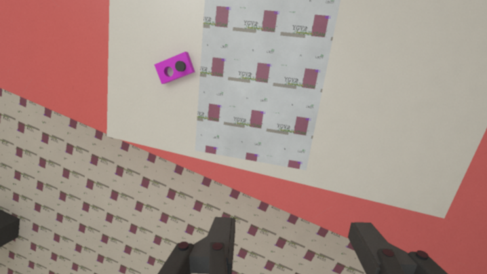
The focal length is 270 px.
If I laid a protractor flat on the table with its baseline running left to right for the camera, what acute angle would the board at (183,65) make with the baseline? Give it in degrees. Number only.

19

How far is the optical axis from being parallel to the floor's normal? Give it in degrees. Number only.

17

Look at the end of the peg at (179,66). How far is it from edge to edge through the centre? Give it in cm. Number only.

1.7

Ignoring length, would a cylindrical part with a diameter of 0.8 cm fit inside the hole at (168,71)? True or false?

true

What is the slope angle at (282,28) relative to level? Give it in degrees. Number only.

0

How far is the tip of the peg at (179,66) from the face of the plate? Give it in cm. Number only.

0.7

